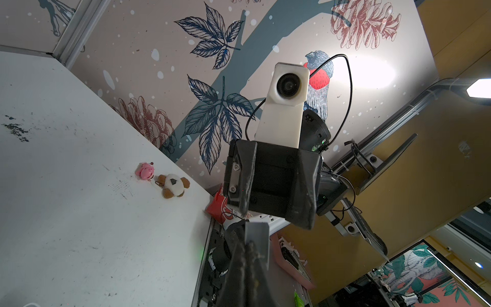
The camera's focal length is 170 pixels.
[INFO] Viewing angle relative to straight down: 76°
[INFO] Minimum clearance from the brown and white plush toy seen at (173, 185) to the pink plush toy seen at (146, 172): 0.032 metres
